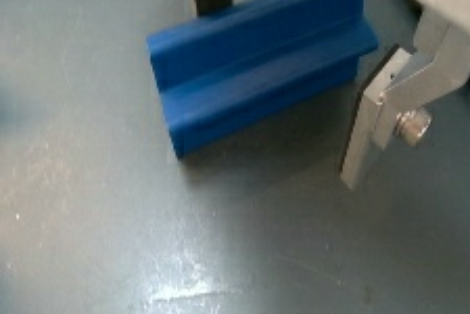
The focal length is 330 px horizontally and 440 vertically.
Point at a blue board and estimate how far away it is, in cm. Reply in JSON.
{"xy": [218, 74], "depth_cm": 14.5}
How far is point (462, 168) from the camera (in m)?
0.157
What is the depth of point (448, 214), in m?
0.147
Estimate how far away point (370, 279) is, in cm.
13.5
